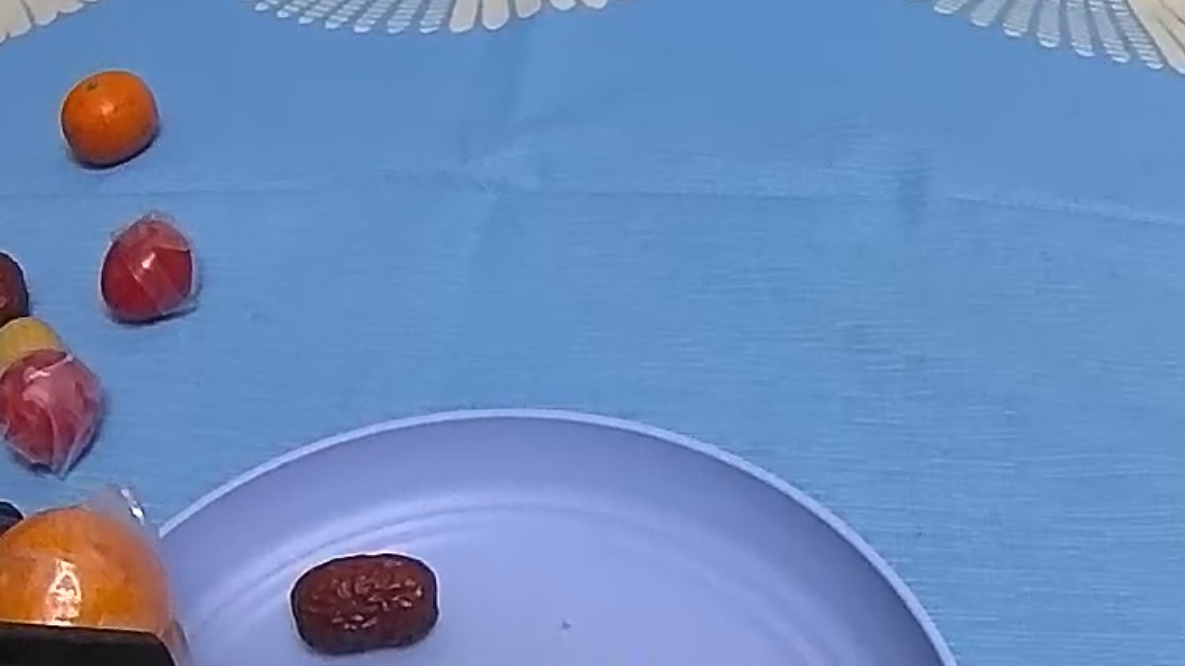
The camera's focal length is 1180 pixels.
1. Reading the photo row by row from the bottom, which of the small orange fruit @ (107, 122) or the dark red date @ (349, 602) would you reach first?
the dark red date
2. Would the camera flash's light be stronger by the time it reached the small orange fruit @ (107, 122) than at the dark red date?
no
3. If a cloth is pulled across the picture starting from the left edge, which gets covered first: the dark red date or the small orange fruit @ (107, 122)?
the small orange fruit
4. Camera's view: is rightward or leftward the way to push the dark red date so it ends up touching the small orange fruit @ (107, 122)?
leftward
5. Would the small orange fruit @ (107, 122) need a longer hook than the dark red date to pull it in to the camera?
yes
